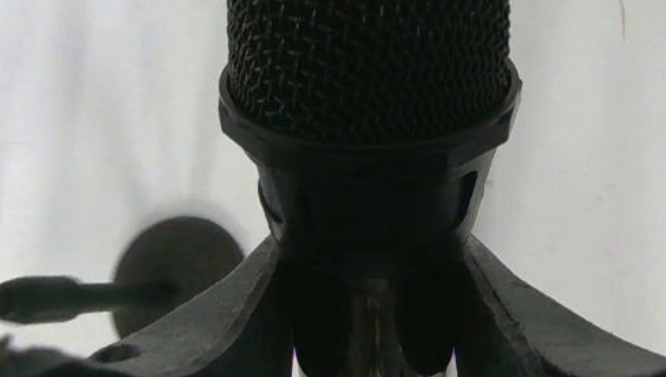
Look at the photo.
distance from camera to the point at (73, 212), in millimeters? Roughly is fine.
~478 mm.
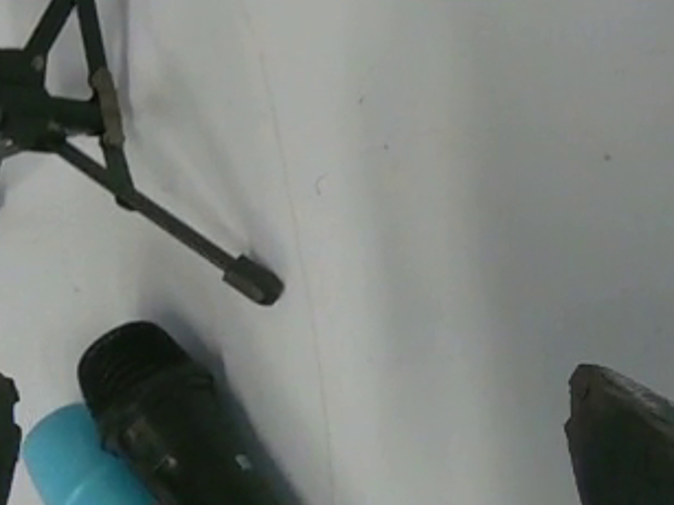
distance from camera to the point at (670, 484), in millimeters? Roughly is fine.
~110 mm.
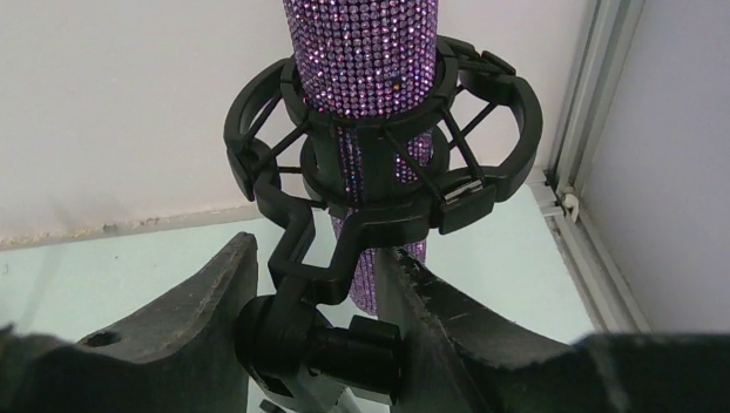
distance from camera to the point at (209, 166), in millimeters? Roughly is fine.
~524 mm.
